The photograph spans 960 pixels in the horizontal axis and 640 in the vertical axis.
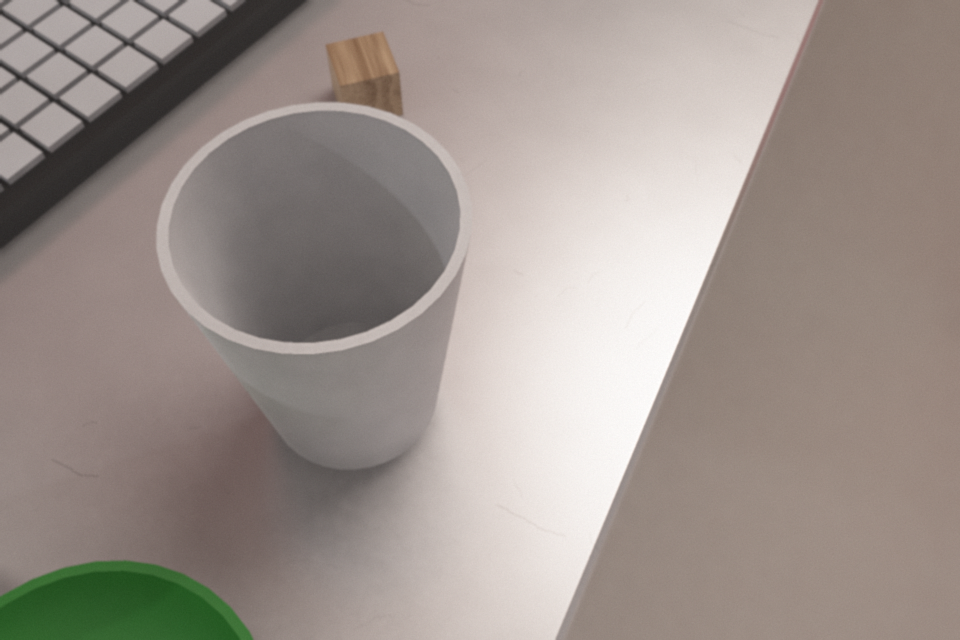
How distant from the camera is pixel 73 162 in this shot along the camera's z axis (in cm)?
37.7

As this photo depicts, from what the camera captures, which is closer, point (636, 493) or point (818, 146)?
point (636, 493)

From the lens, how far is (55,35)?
1.331 ft

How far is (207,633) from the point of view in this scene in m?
0.285

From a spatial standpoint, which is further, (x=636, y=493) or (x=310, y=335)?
(x=636, y=493)

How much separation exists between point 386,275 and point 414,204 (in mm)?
40

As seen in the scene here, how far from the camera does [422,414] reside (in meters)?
0.314

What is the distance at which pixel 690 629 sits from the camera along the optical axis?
122.6cm

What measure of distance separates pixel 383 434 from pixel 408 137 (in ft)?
0.289

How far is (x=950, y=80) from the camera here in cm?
170.6

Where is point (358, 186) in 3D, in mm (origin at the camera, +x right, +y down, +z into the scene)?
(-36, -39, 300)

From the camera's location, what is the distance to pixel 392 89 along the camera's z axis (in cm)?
39.3

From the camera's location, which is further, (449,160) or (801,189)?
(801,189)

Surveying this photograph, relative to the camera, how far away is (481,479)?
324 millimetres

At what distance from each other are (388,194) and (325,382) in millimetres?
69

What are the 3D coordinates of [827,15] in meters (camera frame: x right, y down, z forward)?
(0.611, -0.535, 1.789)

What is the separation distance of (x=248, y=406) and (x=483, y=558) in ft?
0.307

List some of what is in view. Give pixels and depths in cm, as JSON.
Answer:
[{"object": "cup", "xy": [323, 269], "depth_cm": 32.8}]
